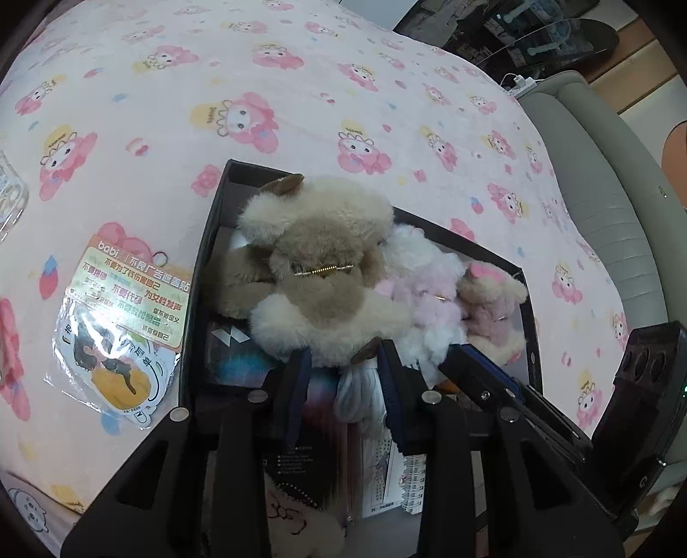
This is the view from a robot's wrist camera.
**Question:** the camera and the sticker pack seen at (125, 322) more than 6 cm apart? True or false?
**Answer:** true

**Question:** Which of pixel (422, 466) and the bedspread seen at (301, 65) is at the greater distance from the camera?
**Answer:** the bedspread seen at (301, 65)

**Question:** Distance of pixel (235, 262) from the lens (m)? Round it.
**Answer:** 0.13 m

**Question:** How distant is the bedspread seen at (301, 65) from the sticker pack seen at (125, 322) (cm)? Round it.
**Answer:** 40 cm

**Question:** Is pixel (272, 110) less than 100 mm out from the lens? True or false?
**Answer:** false

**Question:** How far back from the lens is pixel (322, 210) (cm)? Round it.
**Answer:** 11 cm

